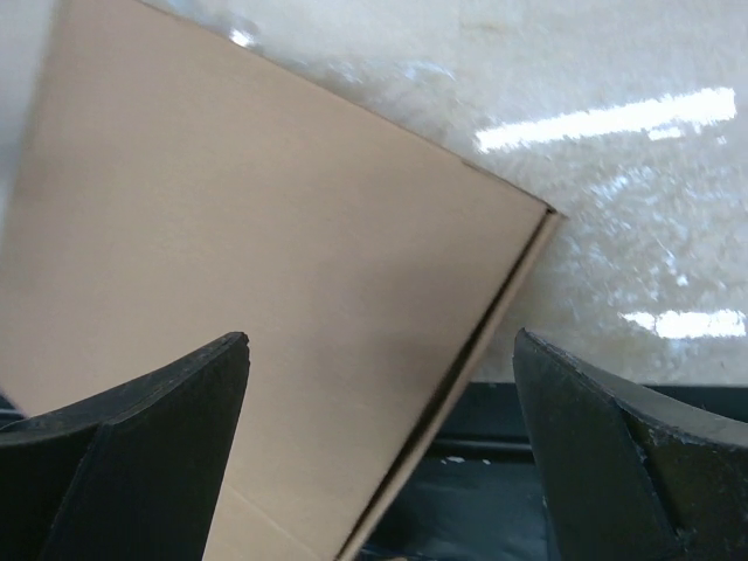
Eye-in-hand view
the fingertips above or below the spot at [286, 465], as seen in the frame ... above
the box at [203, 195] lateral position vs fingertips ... 0.079 m to the left
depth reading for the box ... 0.205 m
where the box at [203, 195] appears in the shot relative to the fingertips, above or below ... above
